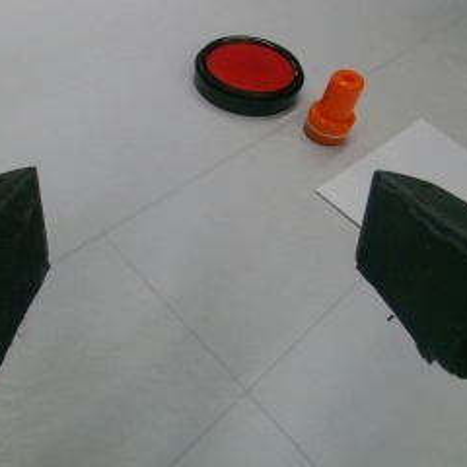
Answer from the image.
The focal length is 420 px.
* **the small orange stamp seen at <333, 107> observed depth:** 0.226 m
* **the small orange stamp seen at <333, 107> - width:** 0.022 m
